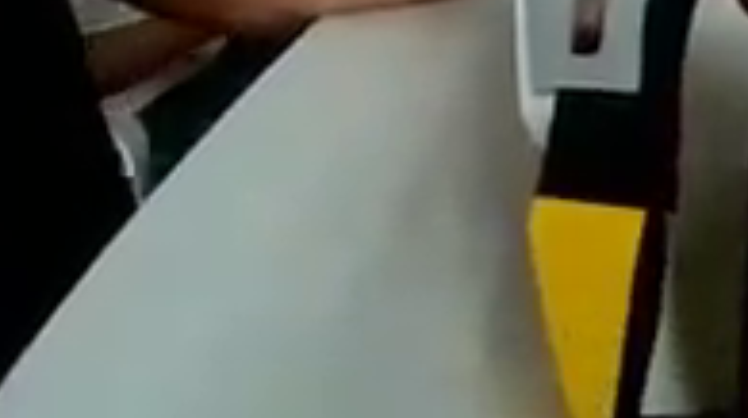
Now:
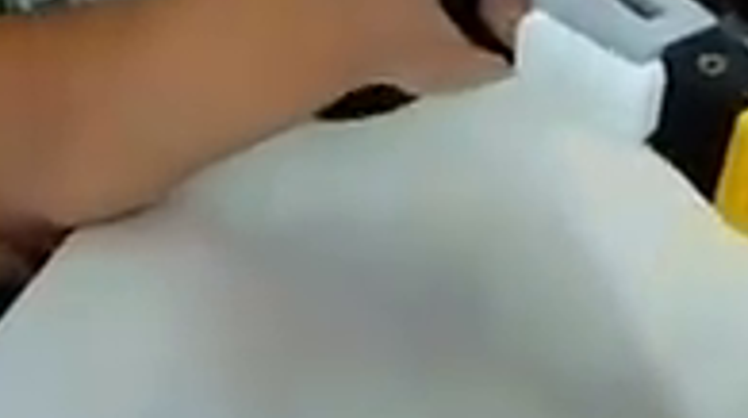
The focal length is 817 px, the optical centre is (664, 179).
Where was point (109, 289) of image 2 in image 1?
[361, 72]
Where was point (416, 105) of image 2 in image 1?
out of view
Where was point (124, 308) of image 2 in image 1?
[377, 93]
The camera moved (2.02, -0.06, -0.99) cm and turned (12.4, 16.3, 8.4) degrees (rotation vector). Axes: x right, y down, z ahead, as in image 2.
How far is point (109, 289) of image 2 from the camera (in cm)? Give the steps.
In image 1: (361, 72)
Lens distortion: too large to triangulate
Depth ≈ 25.9 cm
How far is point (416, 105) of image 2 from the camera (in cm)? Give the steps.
In image 1: out of view, so can't triangulate
Depth ≈ 47.4 cm
